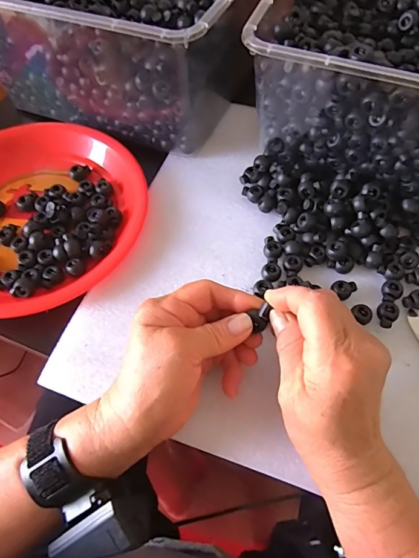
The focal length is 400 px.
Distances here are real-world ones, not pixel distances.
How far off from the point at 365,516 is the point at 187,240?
0.259 meters

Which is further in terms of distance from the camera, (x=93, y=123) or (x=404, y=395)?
(x=93, y=123)

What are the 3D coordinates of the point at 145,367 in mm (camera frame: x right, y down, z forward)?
(-41, 57, 260)

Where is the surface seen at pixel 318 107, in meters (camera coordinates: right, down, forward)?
(0.091, -0.143, 0.339)

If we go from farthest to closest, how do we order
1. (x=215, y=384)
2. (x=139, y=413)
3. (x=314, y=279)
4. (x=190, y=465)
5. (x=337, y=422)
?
(x=190, y=465)
(x=314, y=279)
(x=215, y=384)
(x=139, y=413)
(x=337, y=422)

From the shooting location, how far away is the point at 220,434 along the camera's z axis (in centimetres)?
30.4

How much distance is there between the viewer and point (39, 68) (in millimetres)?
419

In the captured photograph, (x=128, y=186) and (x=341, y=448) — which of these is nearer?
(x=341, y=448)

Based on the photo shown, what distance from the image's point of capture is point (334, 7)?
40.2 centimetres

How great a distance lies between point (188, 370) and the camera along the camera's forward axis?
0.865 feet

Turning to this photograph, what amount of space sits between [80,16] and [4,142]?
181 millimetres

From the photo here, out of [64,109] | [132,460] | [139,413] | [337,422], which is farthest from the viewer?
[64,109]

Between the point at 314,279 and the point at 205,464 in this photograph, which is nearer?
the point at 314,279

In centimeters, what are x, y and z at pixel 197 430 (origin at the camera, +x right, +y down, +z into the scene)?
(-0.9, 11.5, 30.2)

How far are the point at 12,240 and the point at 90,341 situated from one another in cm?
13.5

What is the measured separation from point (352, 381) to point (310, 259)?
6.38 inches

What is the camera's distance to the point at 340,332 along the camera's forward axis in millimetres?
241

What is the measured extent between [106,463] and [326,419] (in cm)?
14.5

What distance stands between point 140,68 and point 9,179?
0.629ft

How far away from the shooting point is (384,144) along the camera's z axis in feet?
1.127

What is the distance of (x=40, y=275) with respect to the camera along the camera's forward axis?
0.372 m

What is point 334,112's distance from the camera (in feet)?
1.110

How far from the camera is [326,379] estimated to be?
0.228 meters
